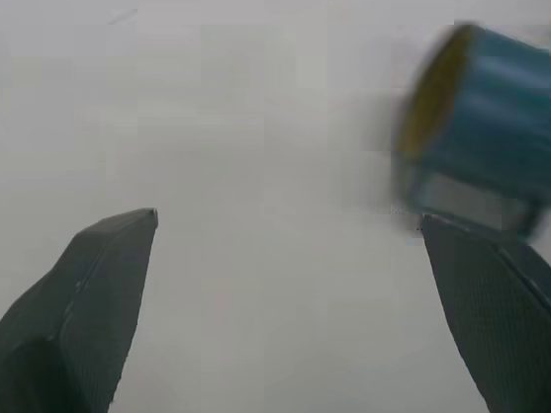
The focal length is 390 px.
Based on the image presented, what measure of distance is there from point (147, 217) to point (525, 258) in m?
0.079

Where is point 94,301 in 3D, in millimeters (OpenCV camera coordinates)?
(-30, 16, 64)

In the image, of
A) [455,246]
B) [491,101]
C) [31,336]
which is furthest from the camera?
[491,101]

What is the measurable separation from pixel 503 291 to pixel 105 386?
72 mm

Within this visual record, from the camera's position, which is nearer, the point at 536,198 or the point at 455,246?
the point at 455,246

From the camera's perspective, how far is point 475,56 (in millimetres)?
194

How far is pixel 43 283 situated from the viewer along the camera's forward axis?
64mm

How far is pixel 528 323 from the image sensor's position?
0.064 m

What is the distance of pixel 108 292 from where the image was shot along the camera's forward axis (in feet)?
0.226

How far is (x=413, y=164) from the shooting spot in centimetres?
22.1

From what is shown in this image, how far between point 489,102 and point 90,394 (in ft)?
0.672

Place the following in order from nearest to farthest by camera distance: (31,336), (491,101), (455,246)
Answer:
(31,336) < (455,246) < (491,101)

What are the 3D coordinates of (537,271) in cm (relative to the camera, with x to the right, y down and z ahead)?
(4.5, 1.1, 6.7)

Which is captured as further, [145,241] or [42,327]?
[145,241]

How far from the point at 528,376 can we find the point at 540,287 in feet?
0.048

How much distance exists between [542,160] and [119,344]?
213 mm

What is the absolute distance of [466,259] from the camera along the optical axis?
81 millimetres

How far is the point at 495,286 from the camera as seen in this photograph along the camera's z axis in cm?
7.1

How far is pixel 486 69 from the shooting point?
0.635 ft

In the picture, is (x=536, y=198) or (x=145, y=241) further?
(x=536, y=198)

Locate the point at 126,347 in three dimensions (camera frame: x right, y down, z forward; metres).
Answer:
(-0.029, 0.028, 0.076)

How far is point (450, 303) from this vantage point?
8.6 centimetres

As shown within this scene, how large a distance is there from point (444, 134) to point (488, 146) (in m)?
0.022
